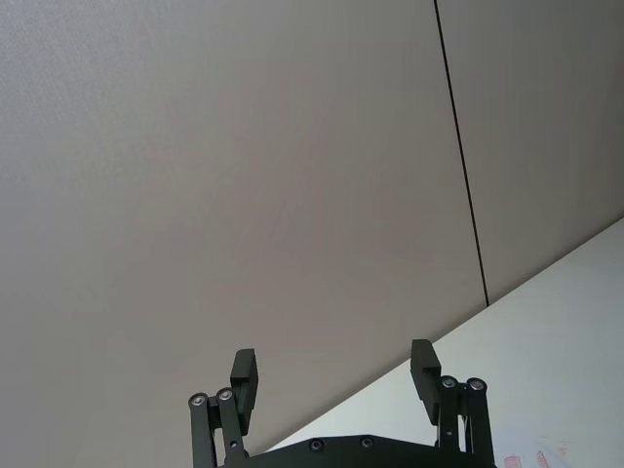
1. How far off is the white tabletop at (556, 322) from whoever took this picture (millimetres)? Digits only.
438
2. Length of the straight line joining the plain grey-beige wall at (194, 175) and the white tabletop at (556, 322) (millimetres)? Digits only.
425
3. From where the camera is, is the plain grey-beige wall at (194, 175) the more distant one compared to point (293, 268)? True or false?
False
4. How far into the scene is point (347, 37), counting from the camera (millimetres)? Digits only.
371
5. If you measured straight from point (528, 84) to point (260, 448) with a ruler, what would you get (millimetres)? Digits only.
530
6. Who is nearer to the camera, point (528, 84) or point (317, 161)?
point (317, 161)
7. How far back from the lens is point (444, 131) (millimetres)? Digits only.
437
8. Guess how far point (260, 448) is from the lens. (Unit: millimetres) Digits only.
381
